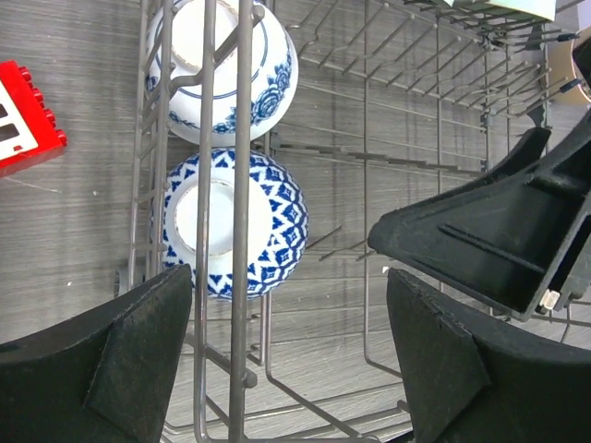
Pick the farther one: the point at [268, 327] or the point at [295, 71].
point at [268, 327]
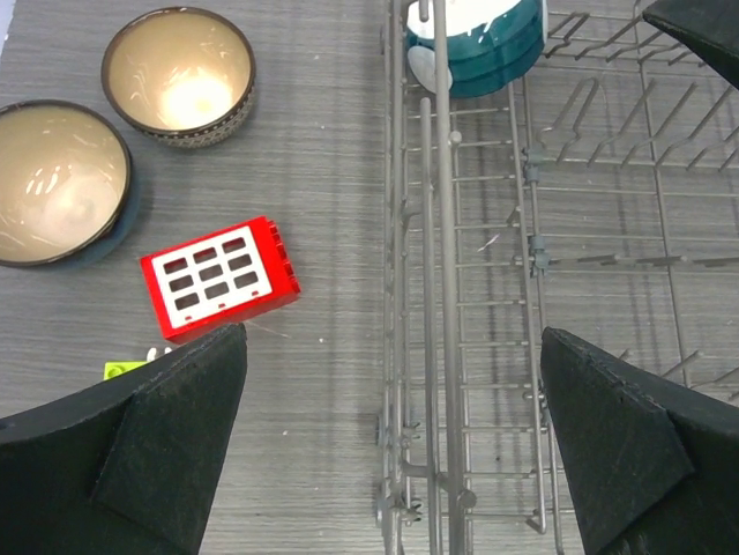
Pick the farther one: the point at [509, 283] or the point at [566, 56].
point at [566, 56]
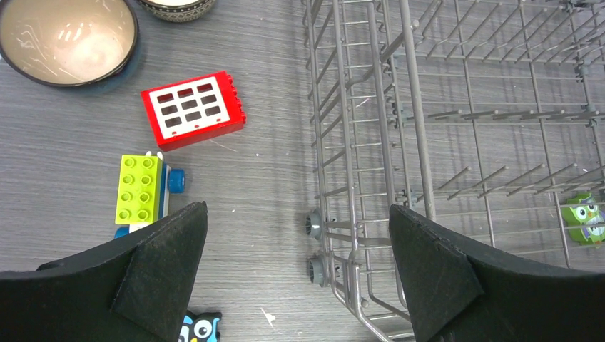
Pick the farther one: the point at [298, 135] or the point at [457, 68].
point at [457, 68]
